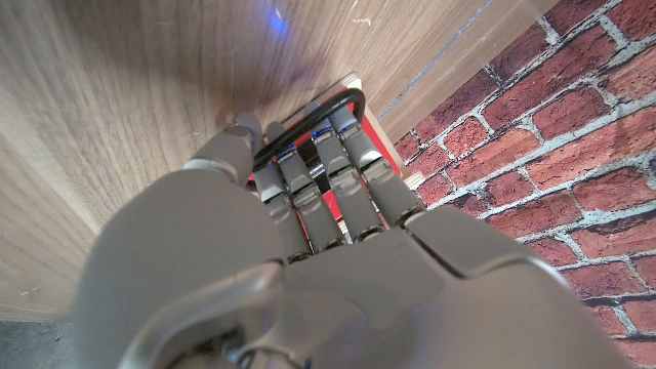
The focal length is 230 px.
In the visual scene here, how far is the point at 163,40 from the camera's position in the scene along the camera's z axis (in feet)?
0.326

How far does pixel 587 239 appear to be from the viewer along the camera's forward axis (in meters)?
0.438

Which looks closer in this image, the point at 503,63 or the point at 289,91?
the point at 289,91

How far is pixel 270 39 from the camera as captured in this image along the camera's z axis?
0.129 meters

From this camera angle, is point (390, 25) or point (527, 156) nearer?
point (390, 25)

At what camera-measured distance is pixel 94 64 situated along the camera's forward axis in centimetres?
9.2

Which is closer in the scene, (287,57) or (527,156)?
(287,57)

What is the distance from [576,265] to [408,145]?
0.422 metres

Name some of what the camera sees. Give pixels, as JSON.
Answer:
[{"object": "black wire handle", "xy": [312, 117]}]

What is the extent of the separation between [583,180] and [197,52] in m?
0.615

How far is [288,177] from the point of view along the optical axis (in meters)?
0.134

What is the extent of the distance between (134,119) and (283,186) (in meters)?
0.085

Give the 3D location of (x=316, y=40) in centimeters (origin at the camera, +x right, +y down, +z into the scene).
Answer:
(-0.8, -9.4, 14.9)

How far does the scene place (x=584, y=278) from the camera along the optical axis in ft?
1.507

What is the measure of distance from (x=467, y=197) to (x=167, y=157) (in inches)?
24.77

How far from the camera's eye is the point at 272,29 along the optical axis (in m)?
0.124

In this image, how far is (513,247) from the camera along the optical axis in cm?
6.0

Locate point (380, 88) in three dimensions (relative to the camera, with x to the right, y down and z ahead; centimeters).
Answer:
(6.1, -11.7, 26.9)
